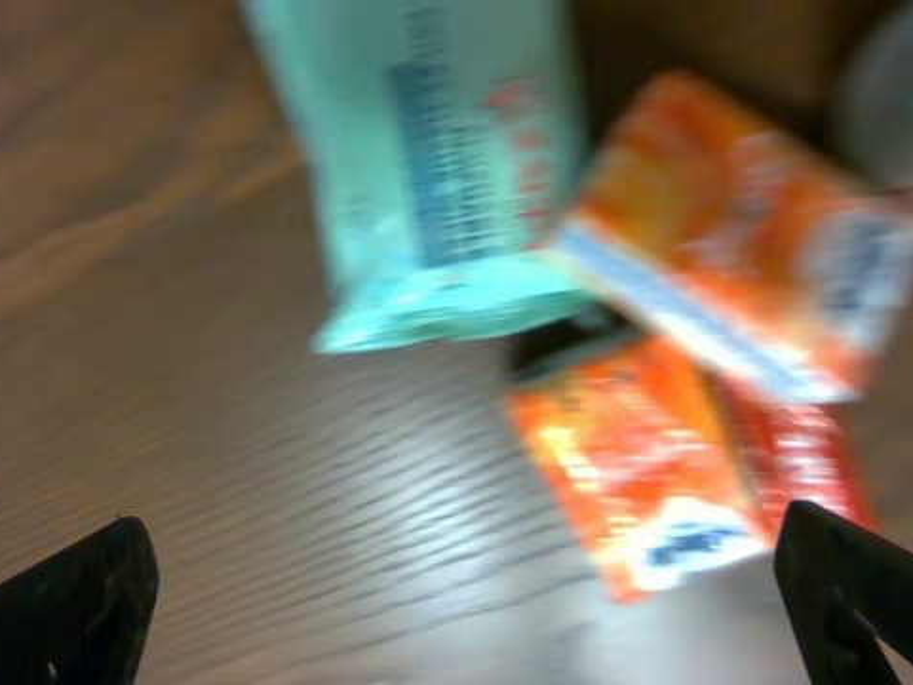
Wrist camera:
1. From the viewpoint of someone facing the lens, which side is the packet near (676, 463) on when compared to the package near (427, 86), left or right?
left
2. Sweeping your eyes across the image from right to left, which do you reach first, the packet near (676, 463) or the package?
the packet
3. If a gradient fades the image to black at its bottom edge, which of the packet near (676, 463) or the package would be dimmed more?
the packet
